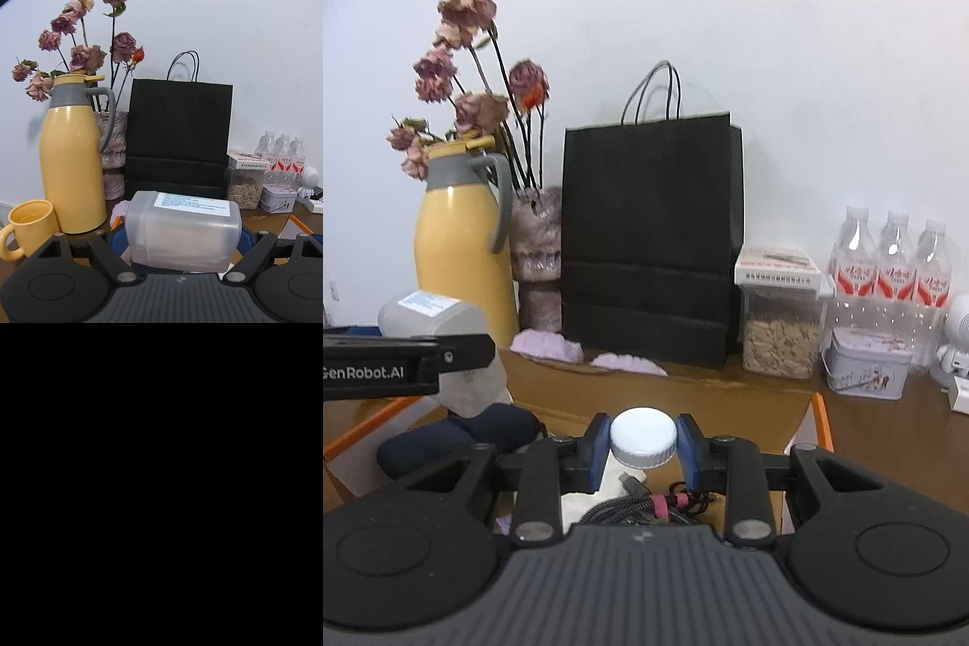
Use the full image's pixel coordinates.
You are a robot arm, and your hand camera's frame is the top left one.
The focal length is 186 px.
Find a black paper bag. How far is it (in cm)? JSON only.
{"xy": [179, 136], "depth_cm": 43.8}
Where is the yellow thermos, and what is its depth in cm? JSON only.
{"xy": [72, 161], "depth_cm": 28.5}
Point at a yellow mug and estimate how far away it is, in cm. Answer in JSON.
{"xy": [30, 228], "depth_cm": 20.9}
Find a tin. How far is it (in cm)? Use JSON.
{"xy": [277, 202], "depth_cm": 47.0}
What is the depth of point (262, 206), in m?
0.50
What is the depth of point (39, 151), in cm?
27.2
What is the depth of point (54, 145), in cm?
26.4
